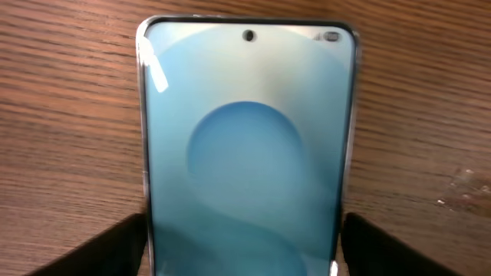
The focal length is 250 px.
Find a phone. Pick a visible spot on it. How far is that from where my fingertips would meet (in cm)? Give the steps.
Where the fingertips would meet: at (243, 226), depth ≈ 9.5 cm
Phone: at (246, 79), depth ≈ 7.9 cm
Forward = object depth - fingertip depth = 7.9 - 9.5 = -1.6 cm
Right of the fingertips ≈ 0.1 cm
Down from the fingertips ≈ -5.3 cm
Distance = √(forward² + right² + down²) = √((-1.6)² + 0.1² + (-5.3)²) = 5.5 cm
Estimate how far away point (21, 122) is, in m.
0.091
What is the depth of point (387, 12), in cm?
8.7
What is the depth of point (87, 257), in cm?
6.1
